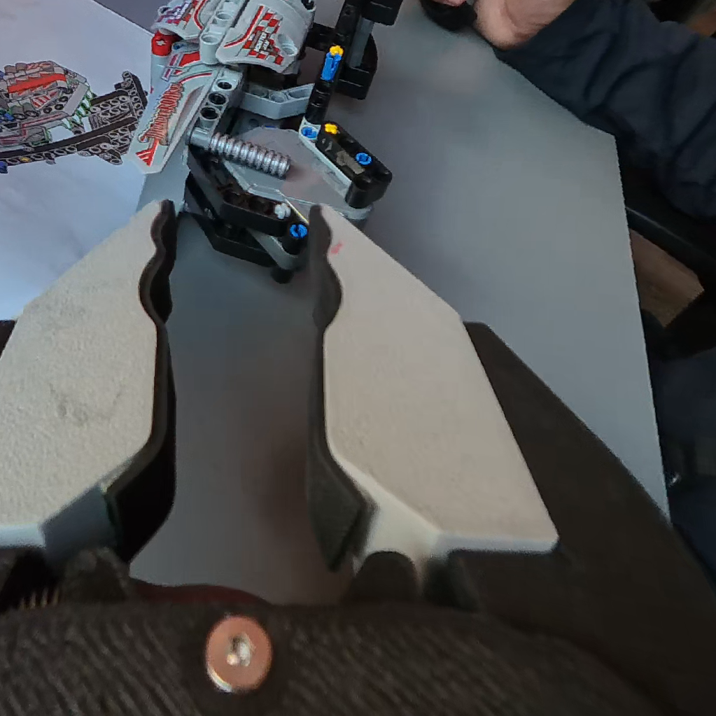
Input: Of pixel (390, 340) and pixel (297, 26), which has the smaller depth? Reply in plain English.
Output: Pixel (390, 340) sits closer.
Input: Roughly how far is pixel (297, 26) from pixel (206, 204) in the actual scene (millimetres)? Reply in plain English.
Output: Just about 73 mm.
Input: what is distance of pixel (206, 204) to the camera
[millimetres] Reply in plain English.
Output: Approximately 179 mm.
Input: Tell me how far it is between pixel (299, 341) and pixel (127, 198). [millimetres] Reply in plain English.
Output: Roughly 84 mm.
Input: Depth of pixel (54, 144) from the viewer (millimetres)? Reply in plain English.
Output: 186 mm from the camera.
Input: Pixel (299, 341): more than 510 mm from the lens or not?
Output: No.
